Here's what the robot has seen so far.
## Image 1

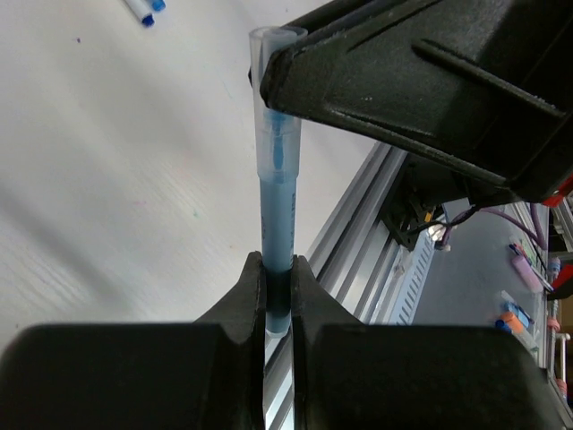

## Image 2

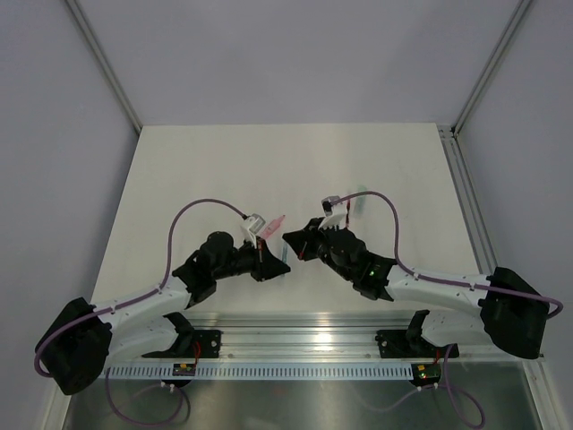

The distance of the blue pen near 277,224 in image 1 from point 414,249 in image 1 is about 37.0 centimetres.
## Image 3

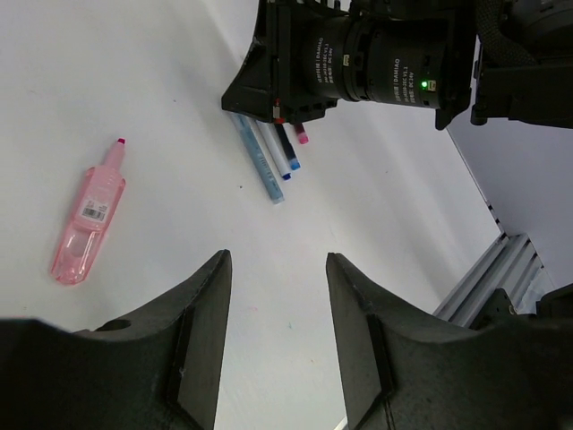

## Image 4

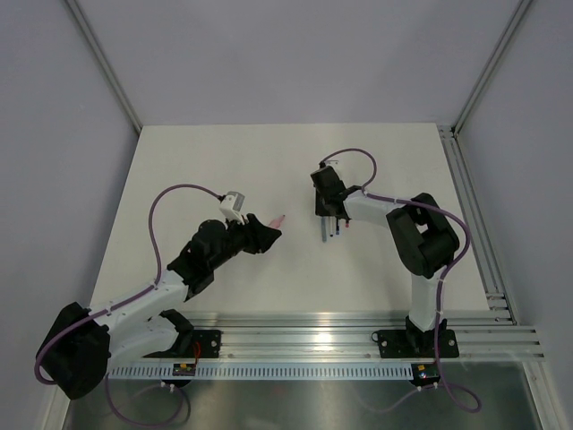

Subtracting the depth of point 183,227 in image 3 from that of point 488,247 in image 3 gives 30.5 centimetres.
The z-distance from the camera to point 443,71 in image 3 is 20.0 centimetres.
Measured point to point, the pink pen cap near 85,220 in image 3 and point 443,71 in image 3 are 24.3 centimetres apart.
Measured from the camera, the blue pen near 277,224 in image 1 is 11.4 centimetres away.
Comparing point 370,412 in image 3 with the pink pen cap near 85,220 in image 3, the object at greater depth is the pink pen cap near 85,220 in image 3.
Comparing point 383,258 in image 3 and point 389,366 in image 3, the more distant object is point 383,258 in image 3.
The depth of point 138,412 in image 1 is 3.1 centimetres.
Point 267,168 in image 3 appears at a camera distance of 35.1 centimetres.
